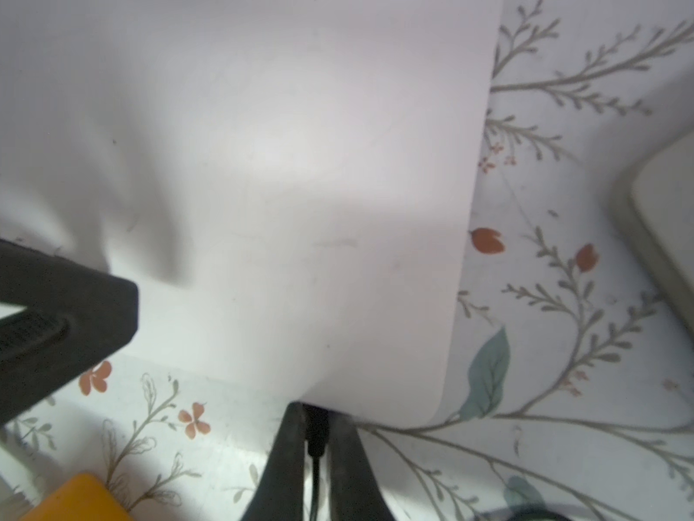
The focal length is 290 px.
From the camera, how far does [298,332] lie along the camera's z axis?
9.3 centimetres

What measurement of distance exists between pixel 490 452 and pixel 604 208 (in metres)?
0.08

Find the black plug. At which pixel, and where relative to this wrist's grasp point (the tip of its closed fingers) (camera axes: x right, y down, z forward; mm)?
(316,430), offset (-1, 4, 2)

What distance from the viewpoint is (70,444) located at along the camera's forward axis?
0.11 meters

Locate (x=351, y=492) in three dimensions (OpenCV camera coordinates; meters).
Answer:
(0.001, 0.045, 0.062)

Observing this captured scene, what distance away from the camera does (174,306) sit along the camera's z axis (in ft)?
0.31

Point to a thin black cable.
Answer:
[315, 482]

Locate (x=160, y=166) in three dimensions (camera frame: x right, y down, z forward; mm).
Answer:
(-57, -26, 82)

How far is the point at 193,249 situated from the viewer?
3.43 inches

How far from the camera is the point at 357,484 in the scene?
0.06m

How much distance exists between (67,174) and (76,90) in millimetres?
25

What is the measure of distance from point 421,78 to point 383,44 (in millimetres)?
13

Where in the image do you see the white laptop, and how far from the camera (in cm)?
(264,159), 8.1 cm

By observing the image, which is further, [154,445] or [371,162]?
[154,445]

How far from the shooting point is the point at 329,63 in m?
0.08

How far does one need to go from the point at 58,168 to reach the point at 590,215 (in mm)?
165

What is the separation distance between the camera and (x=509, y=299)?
0.10 metres

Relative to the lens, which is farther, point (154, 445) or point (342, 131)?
point (154, 445)

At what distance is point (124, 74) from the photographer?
0.266 ft
